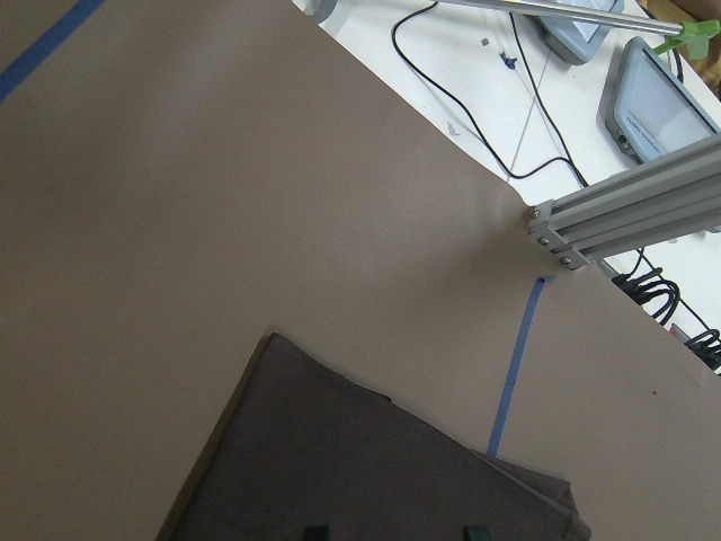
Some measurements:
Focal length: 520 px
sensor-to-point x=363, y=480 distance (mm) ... 342
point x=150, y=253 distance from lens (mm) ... 306
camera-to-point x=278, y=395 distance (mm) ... 326
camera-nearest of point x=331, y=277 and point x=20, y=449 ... point x=20, y=449
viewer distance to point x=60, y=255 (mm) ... 281
